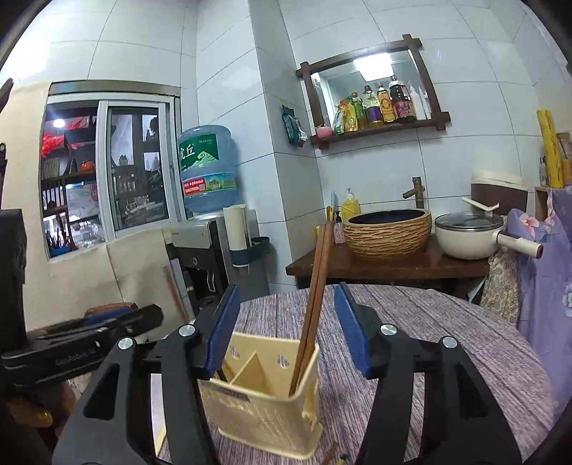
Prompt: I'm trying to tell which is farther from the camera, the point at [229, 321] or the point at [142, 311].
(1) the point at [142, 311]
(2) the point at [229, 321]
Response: 1

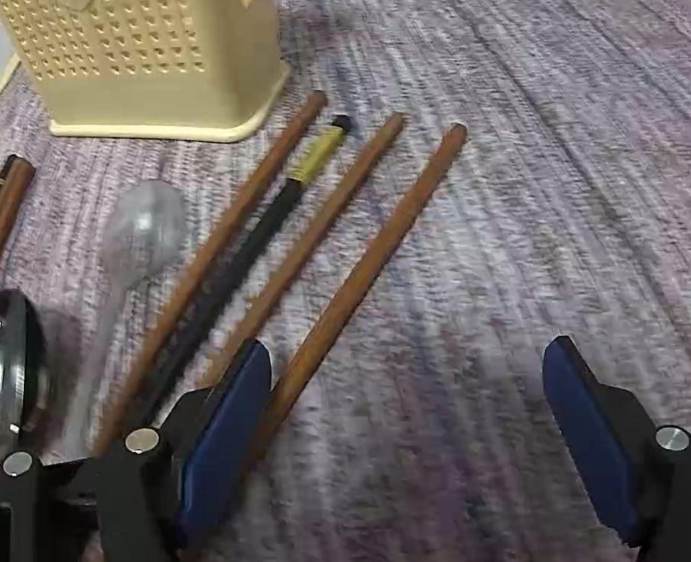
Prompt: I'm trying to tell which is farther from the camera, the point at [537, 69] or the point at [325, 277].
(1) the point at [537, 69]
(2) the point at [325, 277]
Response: 1

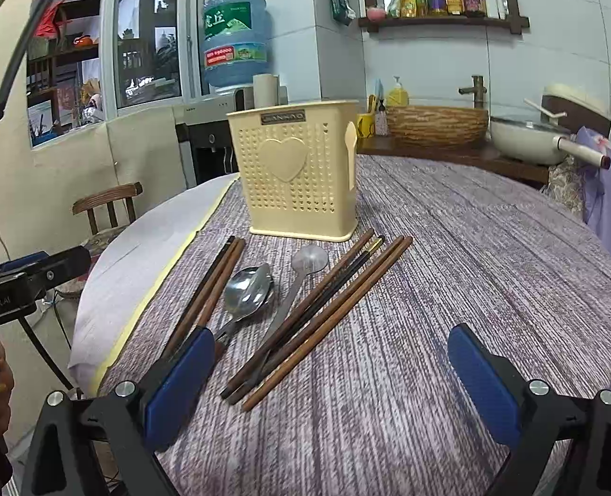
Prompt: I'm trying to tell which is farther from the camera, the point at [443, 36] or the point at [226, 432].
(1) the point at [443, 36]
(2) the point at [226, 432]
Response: 1

